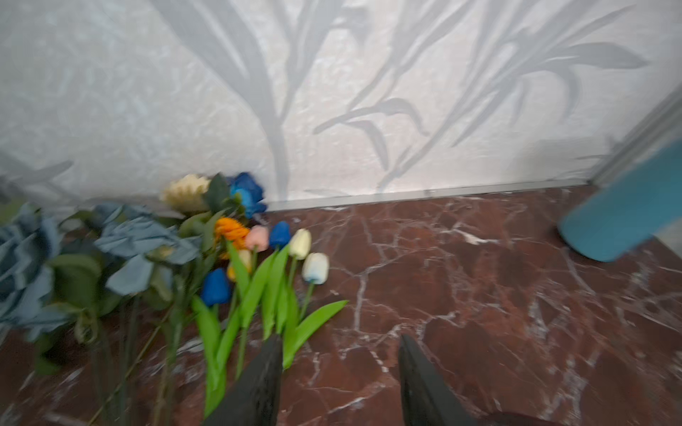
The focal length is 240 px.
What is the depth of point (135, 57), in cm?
27.3
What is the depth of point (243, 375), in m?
0.072
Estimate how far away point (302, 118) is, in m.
0.370
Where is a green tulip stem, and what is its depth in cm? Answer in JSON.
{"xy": [311, 286], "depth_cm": 35.8}
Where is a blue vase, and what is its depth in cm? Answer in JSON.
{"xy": [586, 229], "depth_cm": 43.7}
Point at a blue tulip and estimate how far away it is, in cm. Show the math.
Position in the image: (216, 293)
Edge pixels: (210, 273), (218, 303)
Apparent span = √((218 − 210)² + (303 − 273)²) = 31 px
Real span ≈ 3.9 cm
Depth = focal length × real span / apparent span = 240 × 3.9 / 31 = 30.2 cm
